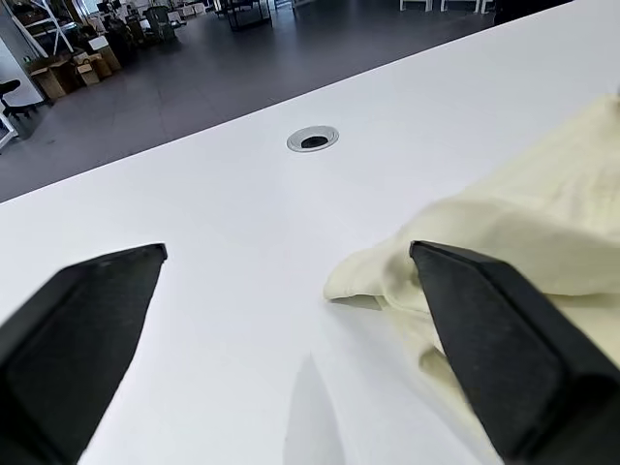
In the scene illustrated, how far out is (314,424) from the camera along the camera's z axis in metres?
0.140

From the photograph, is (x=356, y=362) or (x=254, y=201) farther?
(x=254, y=201)

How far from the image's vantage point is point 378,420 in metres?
0.136

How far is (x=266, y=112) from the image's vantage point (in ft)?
1.521

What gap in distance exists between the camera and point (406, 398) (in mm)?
140

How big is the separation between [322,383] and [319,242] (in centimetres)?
10.9

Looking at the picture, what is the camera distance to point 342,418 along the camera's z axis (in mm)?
140

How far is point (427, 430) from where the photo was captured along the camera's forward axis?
0.129 m

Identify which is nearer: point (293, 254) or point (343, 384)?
point (343, 384)

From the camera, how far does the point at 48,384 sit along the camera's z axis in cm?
5.2

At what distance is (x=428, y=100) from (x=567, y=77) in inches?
6.94

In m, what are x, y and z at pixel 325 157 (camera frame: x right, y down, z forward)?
(0.019, -0.101, 0.338)

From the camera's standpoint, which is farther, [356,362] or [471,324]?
[356,362]

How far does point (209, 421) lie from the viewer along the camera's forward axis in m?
0.151

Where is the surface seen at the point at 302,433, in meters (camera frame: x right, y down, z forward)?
(-0.003, 0.089, 0.139)

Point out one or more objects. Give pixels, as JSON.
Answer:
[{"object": "shirt", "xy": [513, 232]}]

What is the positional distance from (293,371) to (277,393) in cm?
1.4

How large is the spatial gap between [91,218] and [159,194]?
77 mm
